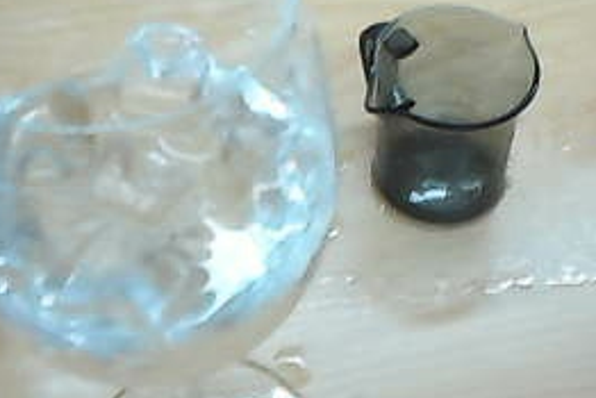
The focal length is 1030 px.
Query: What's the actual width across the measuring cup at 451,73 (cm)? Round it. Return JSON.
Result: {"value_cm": 5}
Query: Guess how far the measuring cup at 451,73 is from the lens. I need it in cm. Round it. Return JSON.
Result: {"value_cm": 36}
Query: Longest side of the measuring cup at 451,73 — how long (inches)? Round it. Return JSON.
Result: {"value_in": 3}
